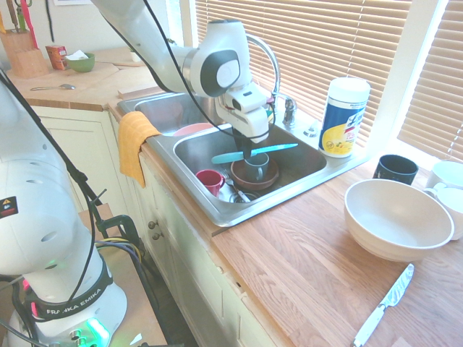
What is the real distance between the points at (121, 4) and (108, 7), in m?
0.024
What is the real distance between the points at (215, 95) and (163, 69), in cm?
12.1
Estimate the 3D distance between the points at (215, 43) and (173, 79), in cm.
10.6
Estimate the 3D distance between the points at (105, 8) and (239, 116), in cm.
35.6
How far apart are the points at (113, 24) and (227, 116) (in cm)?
34.1
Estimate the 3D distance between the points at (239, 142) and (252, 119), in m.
0.151
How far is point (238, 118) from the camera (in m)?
0.682
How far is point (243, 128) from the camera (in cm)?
67.8
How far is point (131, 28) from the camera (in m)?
0.479
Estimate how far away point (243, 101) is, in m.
0.613
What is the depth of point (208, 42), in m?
0.539
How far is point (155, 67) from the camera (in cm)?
57.1
